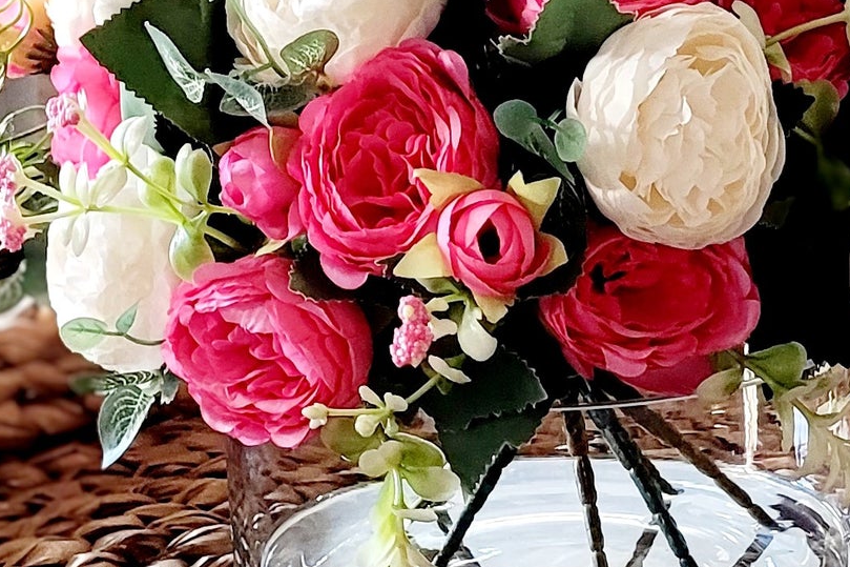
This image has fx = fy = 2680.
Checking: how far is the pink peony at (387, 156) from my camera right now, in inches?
From the viewpoint of this photo, the pink peony at (387, 156) is 27.8 inches away.

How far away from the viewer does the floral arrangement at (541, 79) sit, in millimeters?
Along the camera's viewing axis, the floral arrangement at (541, 79) is 725 millimeters out.

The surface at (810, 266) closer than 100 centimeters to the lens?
yep

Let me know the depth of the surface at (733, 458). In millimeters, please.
Along the camera's viewing axis, the surface at (733, 458) is 789 millimeters out.

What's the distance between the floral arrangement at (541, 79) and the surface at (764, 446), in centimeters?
distance from the floral arrangement at (541, 79) to the surface at (764, 446) is roughly 14.1 centimeters

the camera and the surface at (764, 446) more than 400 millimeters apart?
yep

